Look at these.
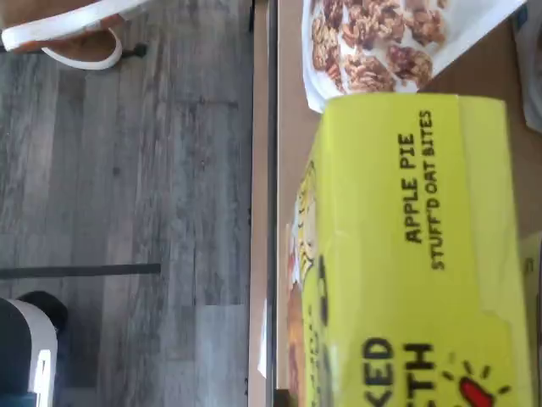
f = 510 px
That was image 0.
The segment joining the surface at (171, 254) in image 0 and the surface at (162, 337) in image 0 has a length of six inches.
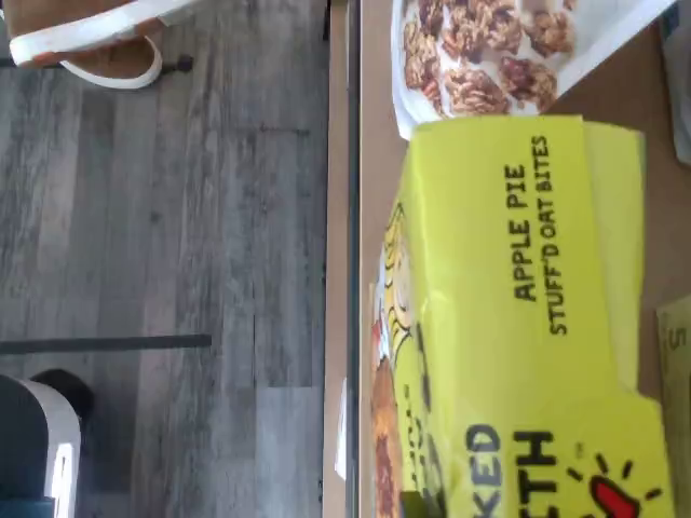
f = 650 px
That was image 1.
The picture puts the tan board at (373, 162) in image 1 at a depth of twelve inches.
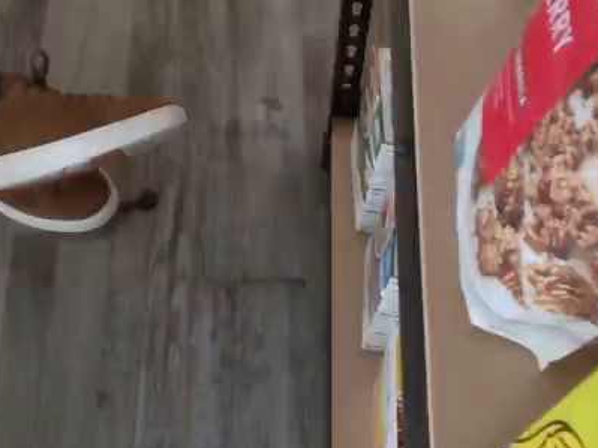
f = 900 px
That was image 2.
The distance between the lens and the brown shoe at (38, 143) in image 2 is forty-three inches.
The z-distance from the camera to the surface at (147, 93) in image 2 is fifty-two inches.
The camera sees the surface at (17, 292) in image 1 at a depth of thirty-nine inches.
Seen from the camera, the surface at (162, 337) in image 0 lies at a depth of thirty-eight inches.
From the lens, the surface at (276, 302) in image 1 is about forty inches away.
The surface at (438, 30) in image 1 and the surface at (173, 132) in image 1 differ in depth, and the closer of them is the surface at (438, 30) in image 1.
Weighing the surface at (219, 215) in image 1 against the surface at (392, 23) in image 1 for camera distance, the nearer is the surface at (392, 23) in image 1.
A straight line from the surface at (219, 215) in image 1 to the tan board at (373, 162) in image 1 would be thirty-one inches long.
